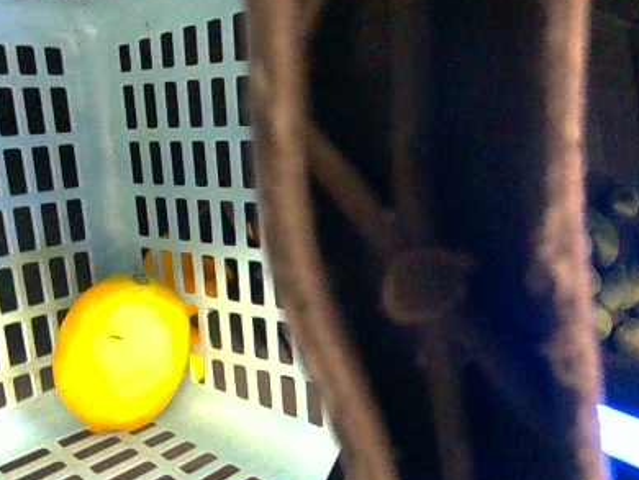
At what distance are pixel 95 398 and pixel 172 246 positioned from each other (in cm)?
8.4

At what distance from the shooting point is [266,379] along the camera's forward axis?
321 millimetres

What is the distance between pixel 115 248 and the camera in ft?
1.15

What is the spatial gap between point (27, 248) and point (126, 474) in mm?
120

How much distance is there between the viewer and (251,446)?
311mm

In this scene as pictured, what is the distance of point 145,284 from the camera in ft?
1.06

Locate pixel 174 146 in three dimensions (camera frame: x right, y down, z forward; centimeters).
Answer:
(-6.9, -4.4, 32.0)

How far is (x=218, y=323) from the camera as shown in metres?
0.33

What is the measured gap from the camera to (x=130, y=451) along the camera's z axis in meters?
0.31

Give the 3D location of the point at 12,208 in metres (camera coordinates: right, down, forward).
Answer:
(-0.145, -0.014, 0.313)

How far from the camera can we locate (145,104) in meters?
0.32

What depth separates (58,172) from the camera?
32.7 centimetres

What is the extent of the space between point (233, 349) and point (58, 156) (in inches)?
5.06

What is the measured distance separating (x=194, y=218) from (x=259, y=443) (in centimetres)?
11.4

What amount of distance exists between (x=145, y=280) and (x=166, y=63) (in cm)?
10.4

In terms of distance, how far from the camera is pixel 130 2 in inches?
12.24

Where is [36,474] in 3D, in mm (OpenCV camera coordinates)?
(-133, 110, 298)

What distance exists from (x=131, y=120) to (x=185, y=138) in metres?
0.04
